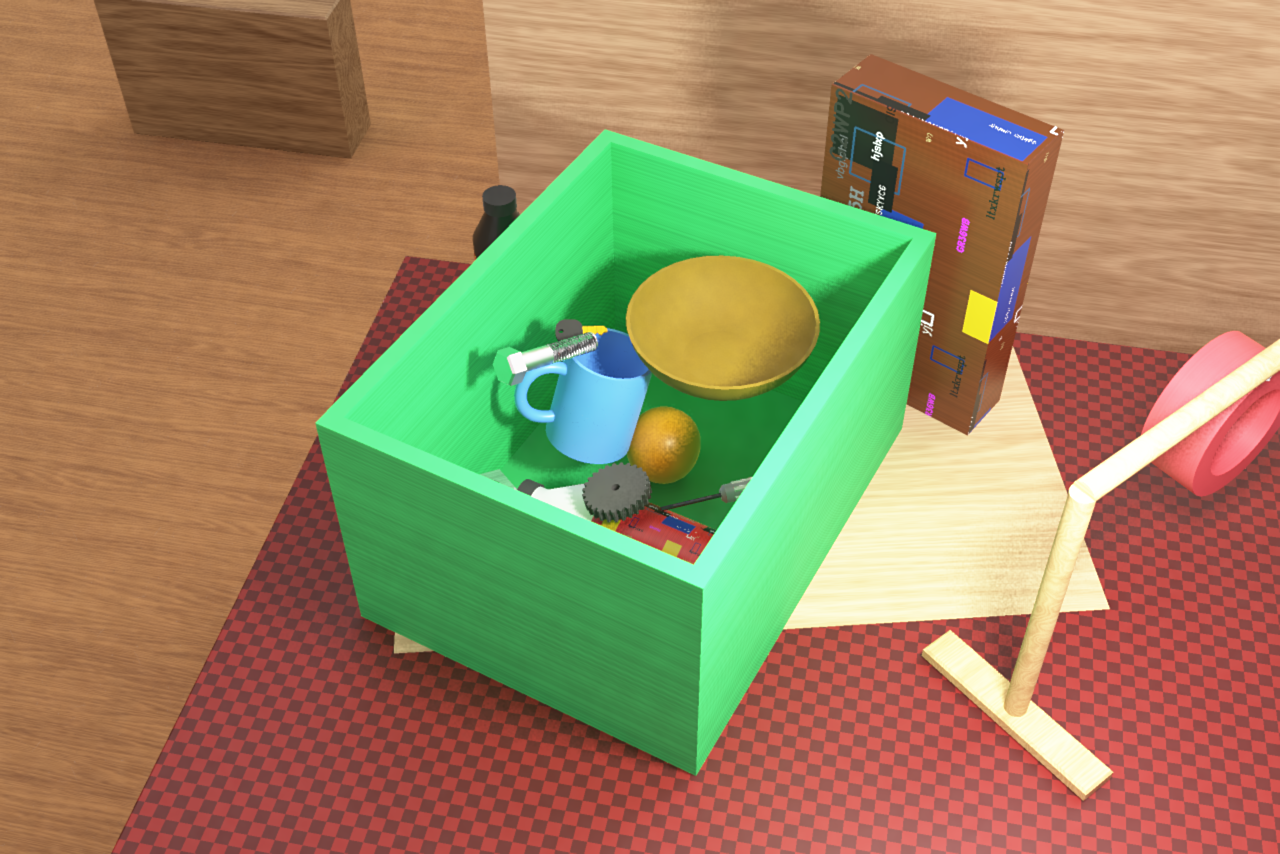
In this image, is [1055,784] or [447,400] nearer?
[1055,784]

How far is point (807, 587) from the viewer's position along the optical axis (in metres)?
1.174

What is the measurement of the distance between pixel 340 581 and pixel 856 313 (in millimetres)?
480

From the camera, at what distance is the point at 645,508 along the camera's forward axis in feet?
3.750

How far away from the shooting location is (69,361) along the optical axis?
243.9 centimetres

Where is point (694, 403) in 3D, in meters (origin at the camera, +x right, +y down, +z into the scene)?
(0.049, -0.021, 1.319)

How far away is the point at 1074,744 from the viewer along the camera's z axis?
105.9cm

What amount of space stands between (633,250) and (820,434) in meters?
0.344

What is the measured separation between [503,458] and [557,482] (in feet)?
0.171

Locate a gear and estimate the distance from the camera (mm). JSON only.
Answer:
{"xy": [617, 492], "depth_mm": 1129}

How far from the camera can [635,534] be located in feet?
3.694

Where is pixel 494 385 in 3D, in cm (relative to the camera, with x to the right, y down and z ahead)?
(-12.0, -3.4, 119.6)

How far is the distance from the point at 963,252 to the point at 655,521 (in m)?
0.331

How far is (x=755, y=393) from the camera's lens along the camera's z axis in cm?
111.9

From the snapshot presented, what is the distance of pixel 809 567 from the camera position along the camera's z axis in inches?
45.45

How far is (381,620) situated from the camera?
45.12 inches

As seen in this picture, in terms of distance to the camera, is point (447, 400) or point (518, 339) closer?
point (447, 400)

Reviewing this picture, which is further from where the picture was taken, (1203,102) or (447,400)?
(1203,102)
